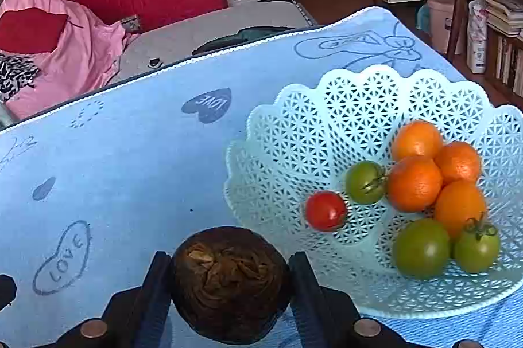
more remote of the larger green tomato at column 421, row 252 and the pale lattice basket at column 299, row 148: pale lattice basket
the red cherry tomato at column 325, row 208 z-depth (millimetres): 215
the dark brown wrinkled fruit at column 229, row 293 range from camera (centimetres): 10.3
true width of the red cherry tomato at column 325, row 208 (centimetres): 2.7
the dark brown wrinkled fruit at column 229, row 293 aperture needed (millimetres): 35
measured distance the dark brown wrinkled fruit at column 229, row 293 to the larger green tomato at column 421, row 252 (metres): 0.122
